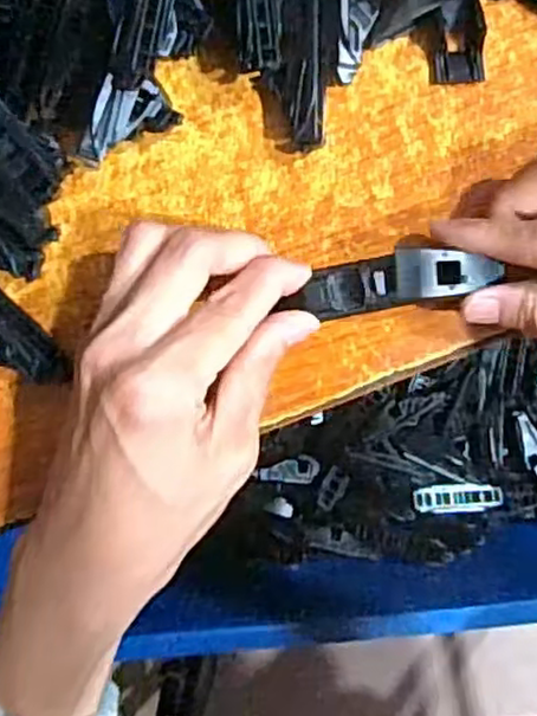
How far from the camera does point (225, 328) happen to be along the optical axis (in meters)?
0.252

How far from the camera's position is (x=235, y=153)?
29.6 cm

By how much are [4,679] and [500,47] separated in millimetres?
279

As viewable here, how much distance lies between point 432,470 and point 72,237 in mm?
453

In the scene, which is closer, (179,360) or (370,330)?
(179,360)

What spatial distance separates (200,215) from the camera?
29.7 cm

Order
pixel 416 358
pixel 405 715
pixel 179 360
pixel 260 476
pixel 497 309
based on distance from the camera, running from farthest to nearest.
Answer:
pixel 405 715, pixel 260 476, pixel 416 358, pixel 497 309, pixel 179 360

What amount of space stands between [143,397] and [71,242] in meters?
0.093

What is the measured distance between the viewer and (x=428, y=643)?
0.889 meters

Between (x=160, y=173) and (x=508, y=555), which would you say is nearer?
(x=160, y=173)

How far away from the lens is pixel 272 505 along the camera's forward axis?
691 mm

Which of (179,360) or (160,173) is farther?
(160,173)

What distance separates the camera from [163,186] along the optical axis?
0.297 meters

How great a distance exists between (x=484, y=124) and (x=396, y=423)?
40.9 cm

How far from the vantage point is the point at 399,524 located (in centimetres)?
68.0

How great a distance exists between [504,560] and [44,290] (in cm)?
54.2

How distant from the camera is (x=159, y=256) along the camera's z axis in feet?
0.841

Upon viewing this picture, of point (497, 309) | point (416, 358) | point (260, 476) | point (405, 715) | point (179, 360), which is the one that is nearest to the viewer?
point (179, 360)

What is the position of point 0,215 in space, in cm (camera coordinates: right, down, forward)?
(-9.6, -5.2, 28.1)

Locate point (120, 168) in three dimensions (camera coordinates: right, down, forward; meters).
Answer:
(-0.058, -0.074, 0.298)

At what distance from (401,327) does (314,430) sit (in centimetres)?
39.2

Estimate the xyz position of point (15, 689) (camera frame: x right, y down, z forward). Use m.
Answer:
(-0.078, 0.099, 0.276)

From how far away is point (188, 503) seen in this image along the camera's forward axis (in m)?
0.254
